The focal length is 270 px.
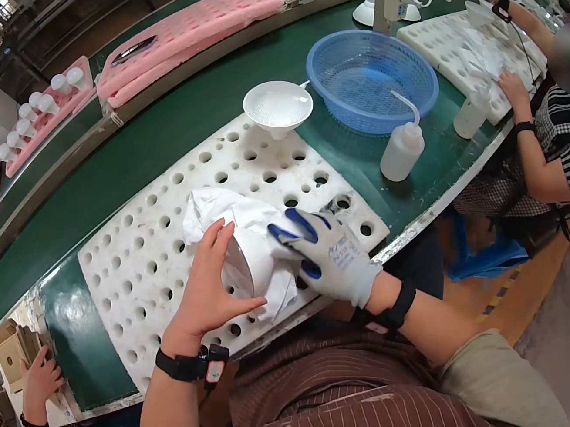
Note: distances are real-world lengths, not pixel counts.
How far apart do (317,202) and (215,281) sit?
21.9 cm

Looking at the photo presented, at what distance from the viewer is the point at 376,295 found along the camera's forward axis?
333 mm

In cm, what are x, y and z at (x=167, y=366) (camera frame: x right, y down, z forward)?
(-14.6, 20.2, 28.3)

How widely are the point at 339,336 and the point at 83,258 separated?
0.56 metres

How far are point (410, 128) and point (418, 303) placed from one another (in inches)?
10.22

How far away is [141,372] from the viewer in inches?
14.99

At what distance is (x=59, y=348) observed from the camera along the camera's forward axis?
0.43 m

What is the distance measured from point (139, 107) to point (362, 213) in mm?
605

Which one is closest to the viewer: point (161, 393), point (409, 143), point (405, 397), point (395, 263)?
point (405, 397)

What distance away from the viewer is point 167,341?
0.990ft

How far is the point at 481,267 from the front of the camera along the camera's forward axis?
3.068 ft

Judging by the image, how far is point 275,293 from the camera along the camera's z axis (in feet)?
1.28

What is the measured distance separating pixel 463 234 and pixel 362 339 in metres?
0.82

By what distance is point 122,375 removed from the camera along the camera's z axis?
1.364ft

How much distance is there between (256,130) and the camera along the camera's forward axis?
20.42 inches

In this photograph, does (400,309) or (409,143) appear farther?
(409,143)

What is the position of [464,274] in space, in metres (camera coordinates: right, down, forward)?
(0.822, 0.267, 0.988)

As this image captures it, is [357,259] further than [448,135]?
No

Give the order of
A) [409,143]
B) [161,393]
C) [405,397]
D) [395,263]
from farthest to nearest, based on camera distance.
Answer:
1. [395,263]
2. [409,143]
3. [161,393]
4. [405,397]

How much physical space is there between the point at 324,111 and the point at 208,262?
41.0 cm

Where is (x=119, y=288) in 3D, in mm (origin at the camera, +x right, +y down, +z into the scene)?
(-320, 149, 436)

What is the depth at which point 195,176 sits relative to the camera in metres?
0.49
